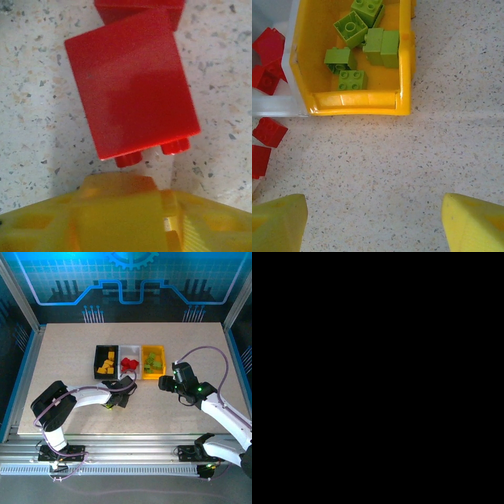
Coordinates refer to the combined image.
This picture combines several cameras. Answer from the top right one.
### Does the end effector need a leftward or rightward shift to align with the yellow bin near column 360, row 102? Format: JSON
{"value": "left"}

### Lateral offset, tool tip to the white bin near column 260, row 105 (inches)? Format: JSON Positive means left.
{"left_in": 5.5}

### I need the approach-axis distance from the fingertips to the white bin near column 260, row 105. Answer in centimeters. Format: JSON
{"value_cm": 17.3}

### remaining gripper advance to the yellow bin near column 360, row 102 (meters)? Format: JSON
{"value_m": 0.142}

